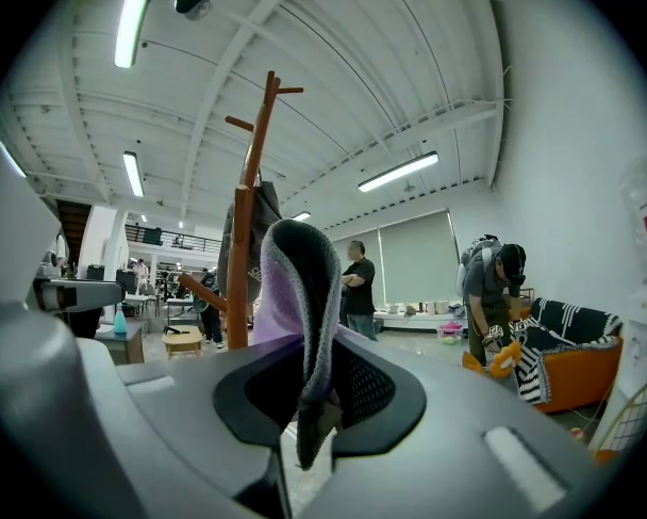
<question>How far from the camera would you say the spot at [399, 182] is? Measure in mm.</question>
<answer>Roughly 2661 mm from the viewpoint.</answer>
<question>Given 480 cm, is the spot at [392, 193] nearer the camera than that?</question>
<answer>yes</answer>
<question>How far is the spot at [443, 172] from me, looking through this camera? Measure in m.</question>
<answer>2.237 m from the camera.</answer>
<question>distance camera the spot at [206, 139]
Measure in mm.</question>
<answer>I'd estimate 1475 mm.</answer>
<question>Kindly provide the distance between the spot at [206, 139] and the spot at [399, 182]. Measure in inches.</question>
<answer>The distance is about 122.7 in.</answer>
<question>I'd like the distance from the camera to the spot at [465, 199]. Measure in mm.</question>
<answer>The depth is 2505 mm.</answer>
